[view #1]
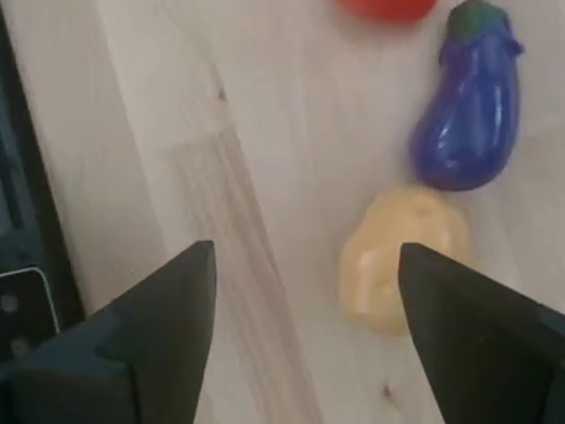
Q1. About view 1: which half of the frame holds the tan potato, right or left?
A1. right

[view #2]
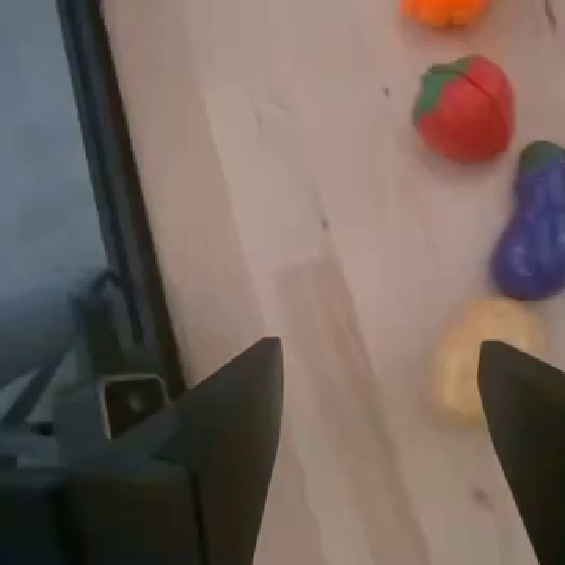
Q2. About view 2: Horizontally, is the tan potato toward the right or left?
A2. right

